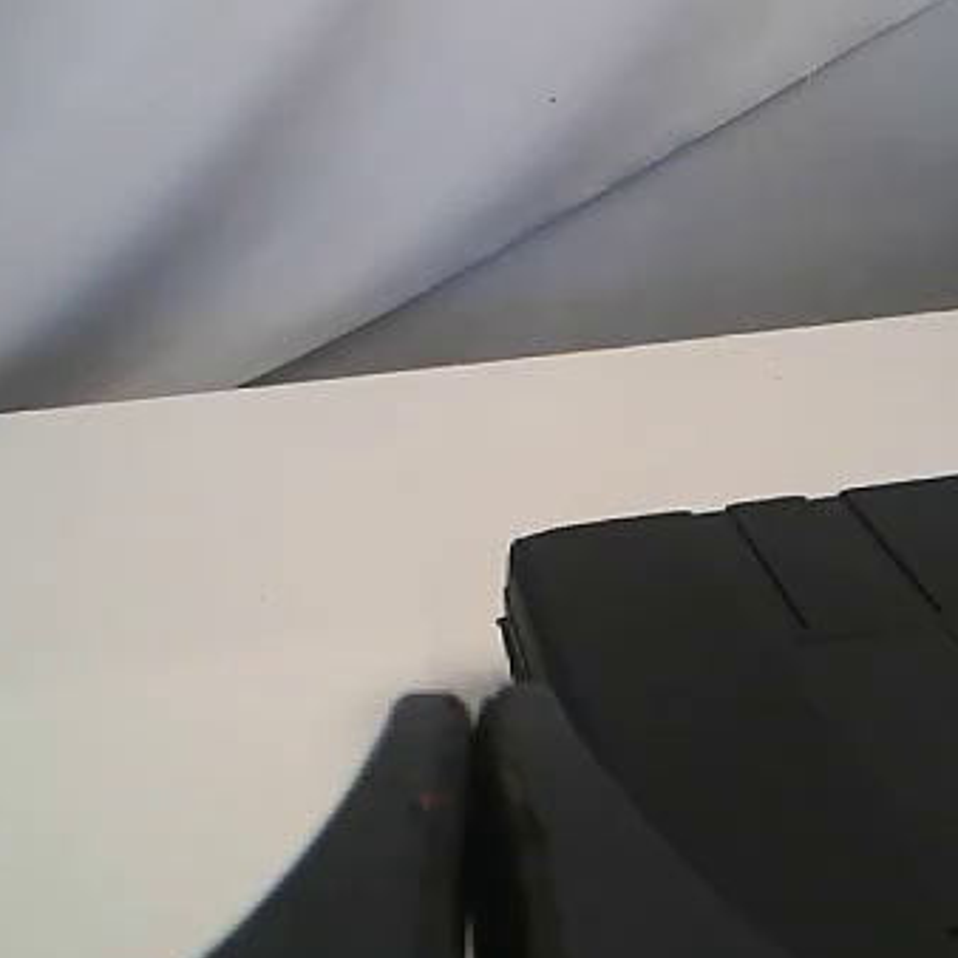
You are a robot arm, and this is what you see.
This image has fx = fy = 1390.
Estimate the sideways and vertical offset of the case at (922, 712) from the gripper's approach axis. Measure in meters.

You'd move 0.111 meters right and 0.102 meters down.

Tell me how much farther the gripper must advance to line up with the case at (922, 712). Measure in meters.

0.199 meters from the fingertips.

